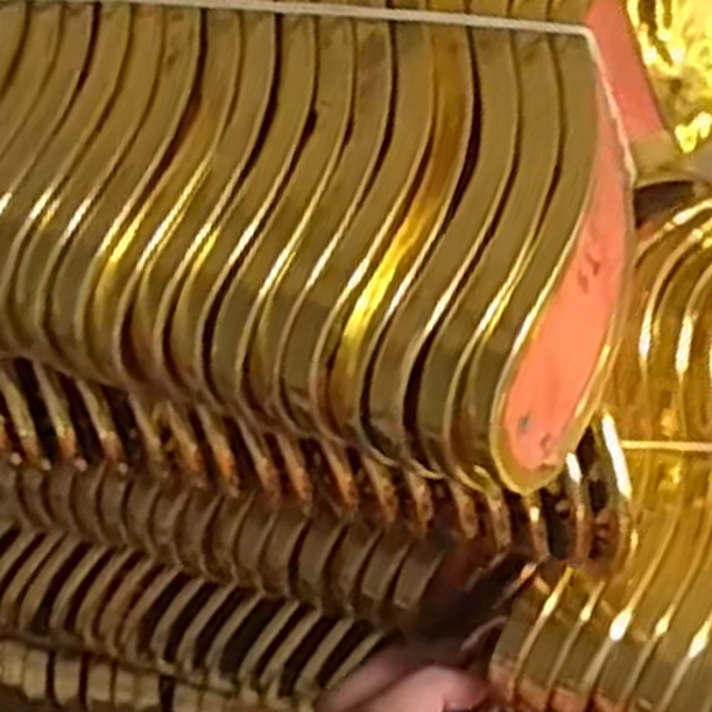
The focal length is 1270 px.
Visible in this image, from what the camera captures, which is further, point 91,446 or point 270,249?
point 91,446

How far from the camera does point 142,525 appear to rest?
18.60 inches

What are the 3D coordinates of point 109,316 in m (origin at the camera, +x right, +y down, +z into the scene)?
(-0.068, -0.011, 0.355)

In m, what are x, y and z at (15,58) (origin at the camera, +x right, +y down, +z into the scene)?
(-0.106, -0.092, 0.404)

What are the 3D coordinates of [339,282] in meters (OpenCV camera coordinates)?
(-0.004, -0.020, 0.340)

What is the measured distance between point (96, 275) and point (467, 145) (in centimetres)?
11.0

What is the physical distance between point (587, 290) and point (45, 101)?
6.78 inches

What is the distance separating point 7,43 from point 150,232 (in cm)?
9.7

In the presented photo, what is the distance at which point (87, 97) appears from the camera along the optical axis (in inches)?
15.29

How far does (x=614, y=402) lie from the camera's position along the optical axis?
464mm

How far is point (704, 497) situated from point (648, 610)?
0.055 metres

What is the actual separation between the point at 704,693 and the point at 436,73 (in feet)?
0.661

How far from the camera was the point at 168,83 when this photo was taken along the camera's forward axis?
386 mm

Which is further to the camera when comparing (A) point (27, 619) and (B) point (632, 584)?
(A) point (27, 619)

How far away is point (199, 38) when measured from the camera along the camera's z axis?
1.297 feet

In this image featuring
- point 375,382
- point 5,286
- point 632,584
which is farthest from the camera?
point 632,584

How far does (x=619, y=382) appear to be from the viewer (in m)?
0.467

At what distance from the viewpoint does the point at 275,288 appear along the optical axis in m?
0.342

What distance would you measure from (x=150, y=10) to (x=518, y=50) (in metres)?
0.116

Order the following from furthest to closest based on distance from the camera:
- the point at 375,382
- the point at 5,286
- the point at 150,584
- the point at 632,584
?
the point at 150,584 > the point at 632,584 > the point at 5,286 > the point at 375,382

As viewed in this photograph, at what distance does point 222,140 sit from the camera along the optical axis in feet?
1.218

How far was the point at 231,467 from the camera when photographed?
1.320ft
